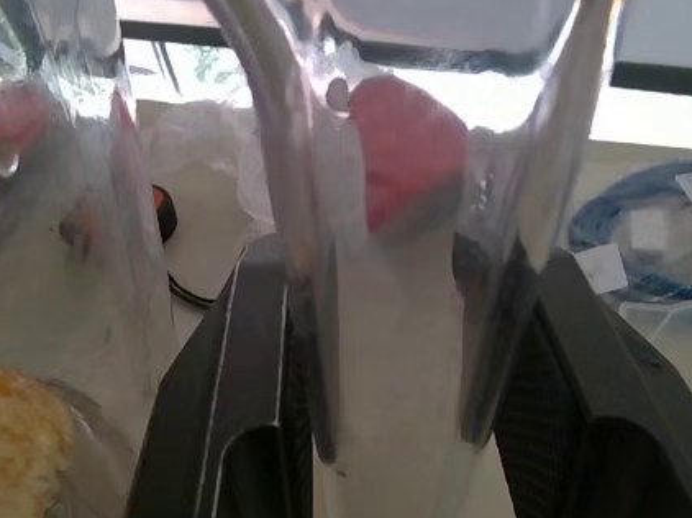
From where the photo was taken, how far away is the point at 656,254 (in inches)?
15.11

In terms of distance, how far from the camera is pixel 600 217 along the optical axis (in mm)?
411

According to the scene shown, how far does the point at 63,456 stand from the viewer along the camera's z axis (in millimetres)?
145

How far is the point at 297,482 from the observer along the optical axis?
6.7 centimetres

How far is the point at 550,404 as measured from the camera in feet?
0.226

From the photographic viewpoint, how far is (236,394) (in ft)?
0.204

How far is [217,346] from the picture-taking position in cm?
6.7
